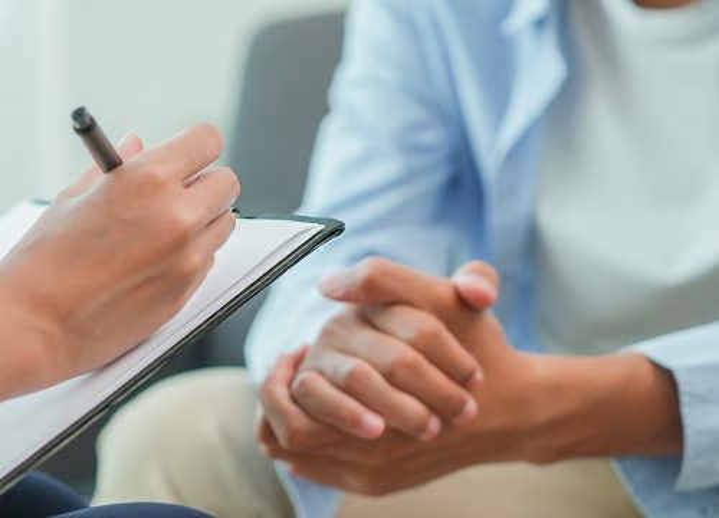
For the black pen, the width is 12 mm.
The distance between the lens and the black pen is 956 mm.
